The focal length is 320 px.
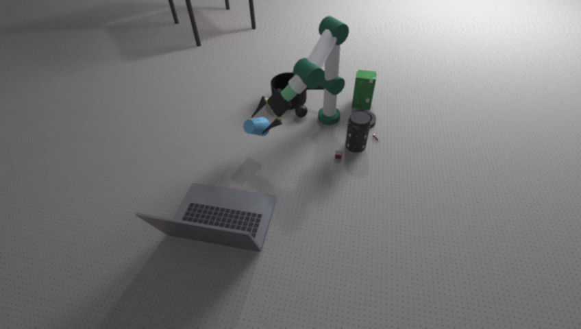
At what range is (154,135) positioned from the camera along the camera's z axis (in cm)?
140.8

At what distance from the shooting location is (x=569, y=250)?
0.997m

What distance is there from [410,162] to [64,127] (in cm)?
151.8

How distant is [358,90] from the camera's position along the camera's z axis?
1.429 metres

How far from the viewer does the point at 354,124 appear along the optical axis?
1.204 m

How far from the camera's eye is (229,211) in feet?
3.653

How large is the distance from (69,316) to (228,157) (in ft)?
2.328

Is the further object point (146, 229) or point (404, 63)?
point (404, 63)

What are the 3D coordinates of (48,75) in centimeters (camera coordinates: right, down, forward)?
(-131.8, -48.4, 176.2)

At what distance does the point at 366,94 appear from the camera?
4.700ft

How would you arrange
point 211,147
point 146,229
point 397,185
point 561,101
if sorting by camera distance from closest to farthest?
point 146,229 → point 397,185 → point 211,147 → point 561,101

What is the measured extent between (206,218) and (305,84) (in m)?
0.562

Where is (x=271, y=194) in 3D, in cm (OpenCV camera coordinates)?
(-6.9, 10.8, 117.4)

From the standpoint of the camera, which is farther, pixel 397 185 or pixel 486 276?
pixel 397 185

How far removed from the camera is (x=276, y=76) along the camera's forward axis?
60.38 inches

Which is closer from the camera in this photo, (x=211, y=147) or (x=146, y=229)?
(x=146, y=229)

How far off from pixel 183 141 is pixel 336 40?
0.743 meters

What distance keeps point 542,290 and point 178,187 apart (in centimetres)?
120.2

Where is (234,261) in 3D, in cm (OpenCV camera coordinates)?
(-17.3, 30.1, 100.1)

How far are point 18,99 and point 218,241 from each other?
141.8 cm

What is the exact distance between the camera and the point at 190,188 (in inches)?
46.68

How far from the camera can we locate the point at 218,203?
1.136 meters

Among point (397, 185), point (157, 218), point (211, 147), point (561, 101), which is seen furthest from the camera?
point (561, 101)
